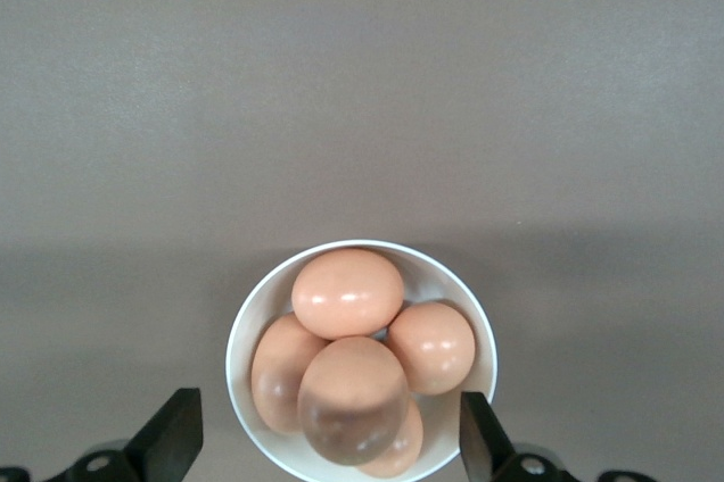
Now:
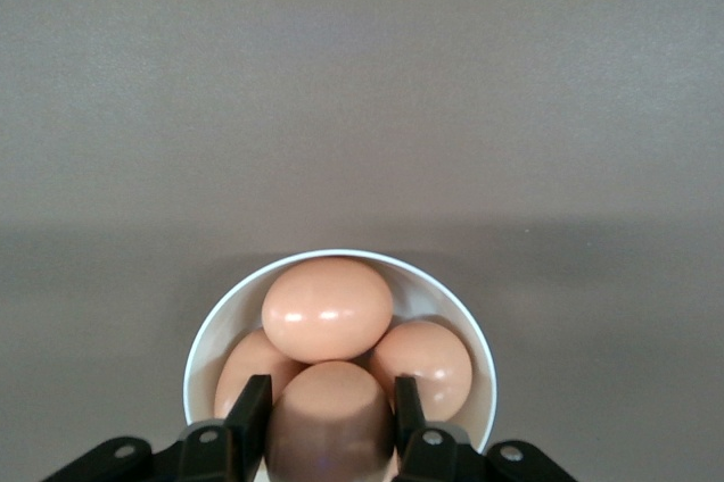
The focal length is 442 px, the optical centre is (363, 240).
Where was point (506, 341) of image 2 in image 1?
[505, 322]
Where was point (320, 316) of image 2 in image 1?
[341, 298]
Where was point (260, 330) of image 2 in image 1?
[289, 313]
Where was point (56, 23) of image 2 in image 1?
[106, 55]
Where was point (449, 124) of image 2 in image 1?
[447, 130]
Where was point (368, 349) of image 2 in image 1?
[383, 326]
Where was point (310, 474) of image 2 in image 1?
[339, 426]
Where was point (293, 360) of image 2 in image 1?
[318, 338]
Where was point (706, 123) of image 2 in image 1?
[675, 121]
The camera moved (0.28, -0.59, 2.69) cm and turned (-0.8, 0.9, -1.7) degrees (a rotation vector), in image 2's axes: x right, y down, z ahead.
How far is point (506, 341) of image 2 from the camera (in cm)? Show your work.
Same point in image 1: (505, 322)
Lens distortion: small
Corrected for the turn = (505, 322) rotated by (0.8, -0.9, 1.7) degrees = (495, 319)
Parallax in y = 319 - 341 = -22 px
Pixels from centre = 319 - 240 = 79 px
Depth = (focal length * move down - pixels from centre * move ahead) / parallax = (442 * (-0.59) - 79 * 2.69) / (-22) = (-260.78 - 212.51) / (-22) = -473.29 / (-22) = 21.5 cm
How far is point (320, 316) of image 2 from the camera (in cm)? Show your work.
Same point in image 1: (341, 298)
Lens distortion: small
Corrected for the turn = (341, 298) rotated by (0.8, -0.9, 1.7) degrees = (332, 291)
Parallax in y = 291 - 316 = -25 px
Pixels from centre = 291 - 240 = 51 px
Depth = (focal length * move down - pixels from centre * move ahead) / parallax = (442 * (-0.59) - 51 * 2.69) / (-25) = (-260.78 - 137.19) / (-25) = -397.97 / (-25) = 15.9 cm
